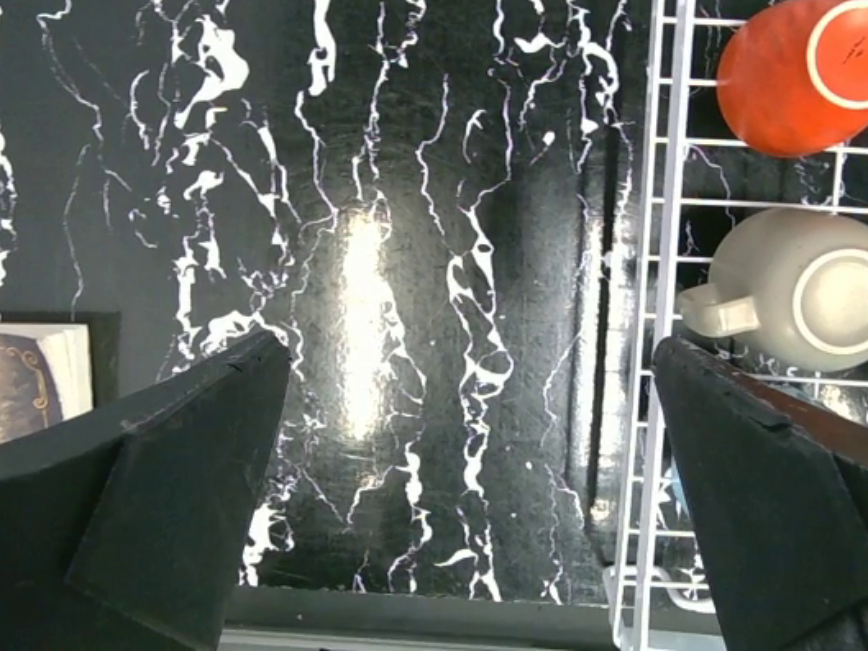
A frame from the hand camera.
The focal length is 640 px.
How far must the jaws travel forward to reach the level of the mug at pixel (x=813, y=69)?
0.116 m
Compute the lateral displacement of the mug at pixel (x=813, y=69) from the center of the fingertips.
right 0.118 m
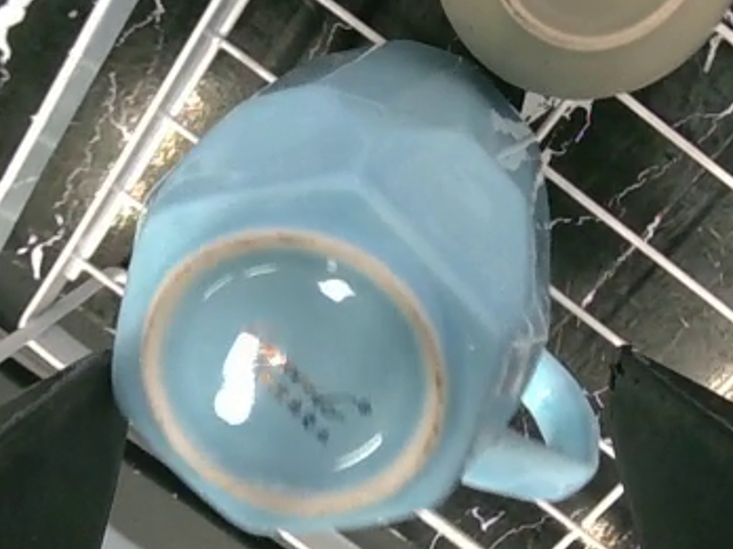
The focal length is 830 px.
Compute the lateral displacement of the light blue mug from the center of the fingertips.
left 0.005 m
